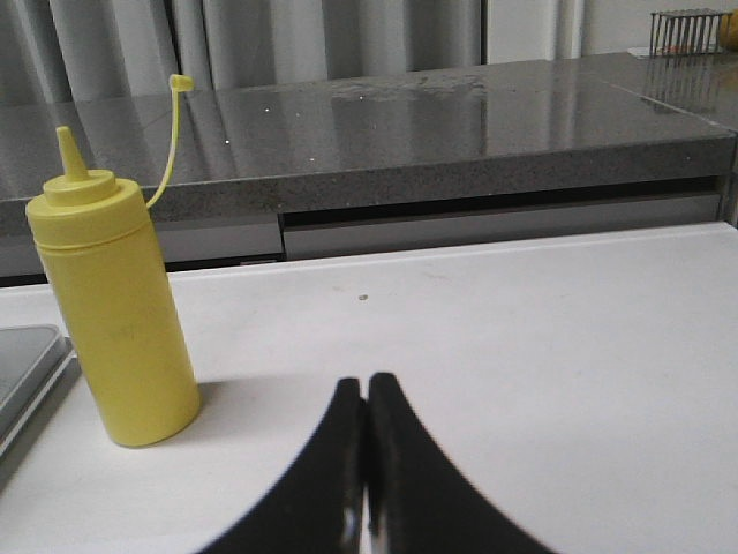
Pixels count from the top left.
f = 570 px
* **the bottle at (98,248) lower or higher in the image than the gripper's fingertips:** higher
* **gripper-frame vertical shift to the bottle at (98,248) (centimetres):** down by 3.0
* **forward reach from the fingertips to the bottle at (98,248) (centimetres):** 19.2
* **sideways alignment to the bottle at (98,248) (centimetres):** left by 14.8
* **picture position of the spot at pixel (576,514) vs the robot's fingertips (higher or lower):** lower
